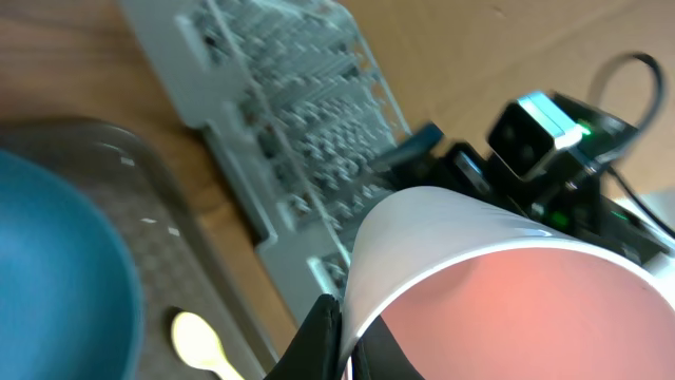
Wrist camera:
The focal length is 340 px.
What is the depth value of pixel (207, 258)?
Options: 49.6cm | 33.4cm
33.4cm
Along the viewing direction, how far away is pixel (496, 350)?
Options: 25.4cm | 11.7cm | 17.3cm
11.7cm
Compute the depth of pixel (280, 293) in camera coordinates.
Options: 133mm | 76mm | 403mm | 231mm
403mm
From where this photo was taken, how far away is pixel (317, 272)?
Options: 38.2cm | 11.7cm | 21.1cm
38.2cm
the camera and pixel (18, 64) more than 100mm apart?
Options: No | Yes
Yes
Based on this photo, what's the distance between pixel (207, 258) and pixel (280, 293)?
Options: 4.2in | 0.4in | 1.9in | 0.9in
4.2in
